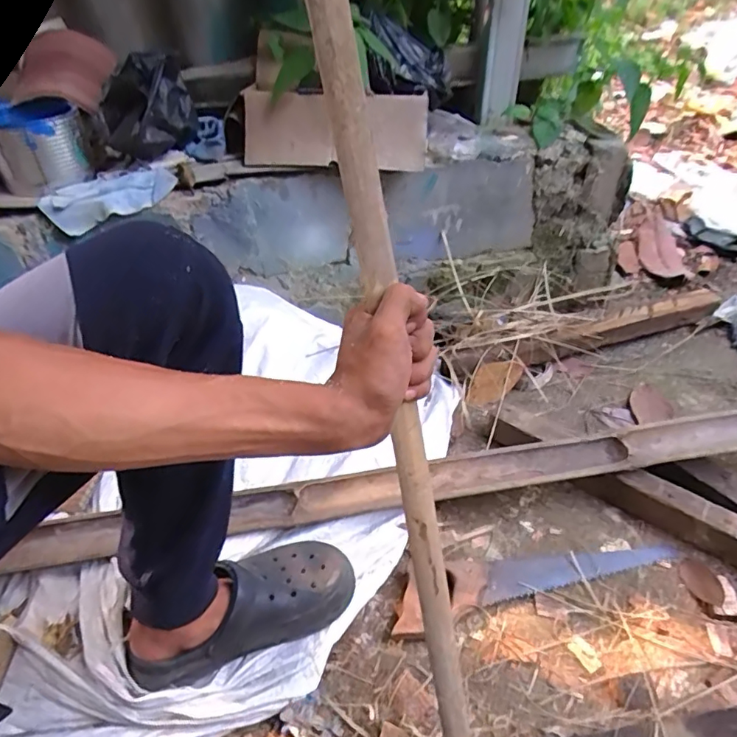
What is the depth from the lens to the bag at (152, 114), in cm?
88.6
